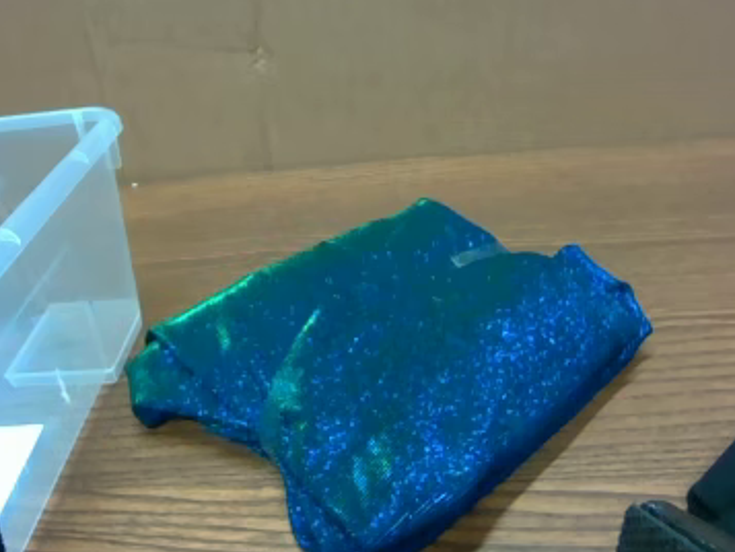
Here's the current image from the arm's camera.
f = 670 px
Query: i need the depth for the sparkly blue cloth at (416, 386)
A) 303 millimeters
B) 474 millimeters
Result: A) 303 millimeters
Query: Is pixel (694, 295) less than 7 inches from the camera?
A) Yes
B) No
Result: B) No
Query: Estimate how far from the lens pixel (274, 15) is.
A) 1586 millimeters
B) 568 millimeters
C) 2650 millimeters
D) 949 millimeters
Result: B) 568 millimeters
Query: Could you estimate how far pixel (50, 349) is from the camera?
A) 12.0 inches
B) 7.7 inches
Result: A) 12.0 inches
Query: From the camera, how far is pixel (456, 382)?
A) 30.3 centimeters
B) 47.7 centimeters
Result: A) 30.3 centimeters
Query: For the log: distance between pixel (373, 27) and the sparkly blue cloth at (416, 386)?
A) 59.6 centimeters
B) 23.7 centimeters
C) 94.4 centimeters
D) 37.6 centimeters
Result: D) 37.6 centimeters
